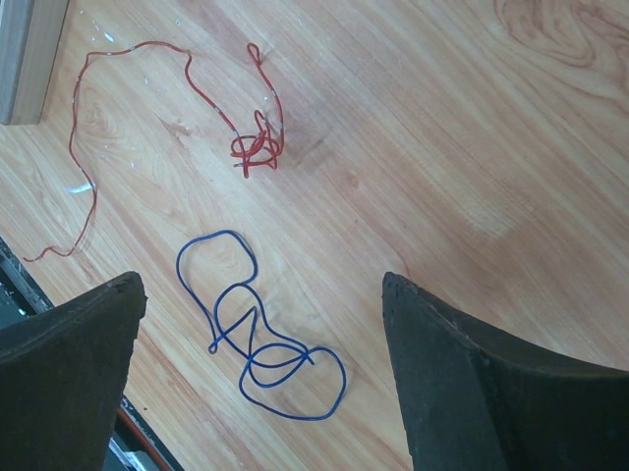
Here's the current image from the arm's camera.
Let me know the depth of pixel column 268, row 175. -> 23.4 centimeters
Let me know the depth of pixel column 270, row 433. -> 28.2 centimeters
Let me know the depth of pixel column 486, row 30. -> 18.2 centimeters
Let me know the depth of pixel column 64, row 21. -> 25.7 centimeters
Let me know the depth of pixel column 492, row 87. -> 18.7 centimeters
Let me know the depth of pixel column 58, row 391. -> 8.8 centimeters
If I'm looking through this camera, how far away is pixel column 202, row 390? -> 29.6 centimeters
